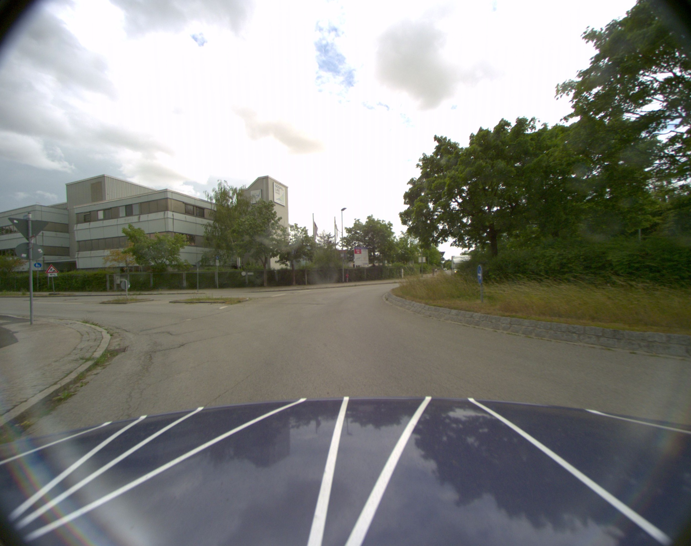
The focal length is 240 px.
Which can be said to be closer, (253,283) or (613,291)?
(613,291)

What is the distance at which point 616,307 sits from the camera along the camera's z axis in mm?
4629

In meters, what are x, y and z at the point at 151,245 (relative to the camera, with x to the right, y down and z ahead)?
(-18.73, -2.85, 23.28)

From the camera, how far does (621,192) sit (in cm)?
1012

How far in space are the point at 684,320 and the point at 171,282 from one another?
30283mm

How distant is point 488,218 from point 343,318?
7103mm

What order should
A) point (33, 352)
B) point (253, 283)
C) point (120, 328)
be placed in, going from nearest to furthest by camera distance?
point (33, 352) → point (120, 328) → point (253, 283)

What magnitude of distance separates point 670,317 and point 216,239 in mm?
36686

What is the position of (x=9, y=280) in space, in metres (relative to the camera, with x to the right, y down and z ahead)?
(-40.81, 0.51, 29.35)

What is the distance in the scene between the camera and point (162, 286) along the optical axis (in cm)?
2384

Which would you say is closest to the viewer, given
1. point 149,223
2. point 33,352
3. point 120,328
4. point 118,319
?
point 33,352

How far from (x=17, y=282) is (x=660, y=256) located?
52300 mm

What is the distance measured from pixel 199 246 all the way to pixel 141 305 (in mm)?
25444

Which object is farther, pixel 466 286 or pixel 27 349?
pixel 466 286

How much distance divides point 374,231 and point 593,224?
20.5 m

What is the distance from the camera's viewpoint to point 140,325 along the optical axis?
8.43 metres

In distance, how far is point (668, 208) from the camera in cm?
2540

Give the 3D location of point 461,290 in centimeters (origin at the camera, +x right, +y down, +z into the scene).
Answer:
(427, 57, 905)

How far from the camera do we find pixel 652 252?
6.30 m

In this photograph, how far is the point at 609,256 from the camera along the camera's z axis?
6.95m

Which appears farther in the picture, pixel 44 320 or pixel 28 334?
pixel 44 320

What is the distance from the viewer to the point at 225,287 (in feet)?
80.5

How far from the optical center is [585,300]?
534 cm
